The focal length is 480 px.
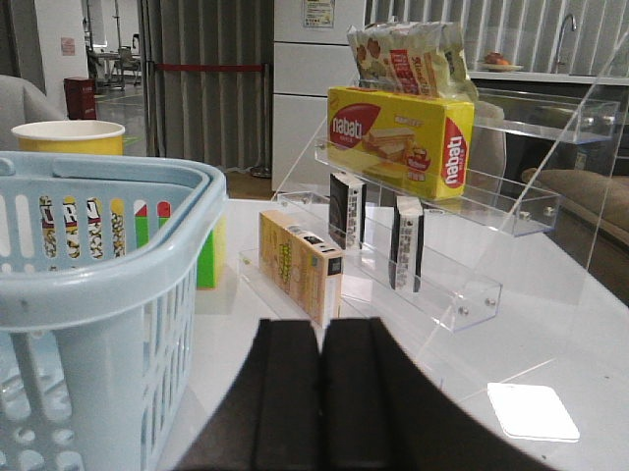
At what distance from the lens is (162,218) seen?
39.9 cm

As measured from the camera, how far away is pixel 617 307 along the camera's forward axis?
591 mm

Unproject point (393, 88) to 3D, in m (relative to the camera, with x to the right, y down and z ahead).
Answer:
(0.090, -0.148, 0.532)

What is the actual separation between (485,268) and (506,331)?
0.17 meters

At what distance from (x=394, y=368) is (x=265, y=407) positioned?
2.6 cm

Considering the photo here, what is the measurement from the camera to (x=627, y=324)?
55.3 cm

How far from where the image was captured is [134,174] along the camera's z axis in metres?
0.39

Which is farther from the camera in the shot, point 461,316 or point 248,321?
point 248,321

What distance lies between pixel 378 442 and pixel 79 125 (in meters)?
0.63

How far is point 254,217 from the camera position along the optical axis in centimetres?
83.2

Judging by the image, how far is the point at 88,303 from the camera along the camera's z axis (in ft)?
0.65

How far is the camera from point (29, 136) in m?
0.52

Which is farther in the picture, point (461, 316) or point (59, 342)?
point (461, 316)

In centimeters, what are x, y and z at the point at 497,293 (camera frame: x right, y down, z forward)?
(15.2, 5.7, 39.7)

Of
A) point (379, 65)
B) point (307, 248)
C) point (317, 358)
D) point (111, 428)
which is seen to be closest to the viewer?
point (317, 358)

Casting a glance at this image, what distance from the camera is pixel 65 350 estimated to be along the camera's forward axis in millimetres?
212

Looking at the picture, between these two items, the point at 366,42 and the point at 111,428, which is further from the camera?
the point at 366,42

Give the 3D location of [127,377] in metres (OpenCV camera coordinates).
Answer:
(-0.092, 0.076, 0.243)

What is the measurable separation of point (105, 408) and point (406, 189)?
0.34 m

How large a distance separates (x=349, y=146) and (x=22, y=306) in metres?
0.42

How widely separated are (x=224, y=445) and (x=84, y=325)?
15.8 centimetres

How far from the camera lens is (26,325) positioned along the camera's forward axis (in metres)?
0.19

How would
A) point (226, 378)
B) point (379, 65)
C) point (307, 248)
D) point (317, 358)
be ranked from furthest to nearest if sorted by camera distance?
point (379, 65), point (307, 248), point (226, 378), point (317, 358)
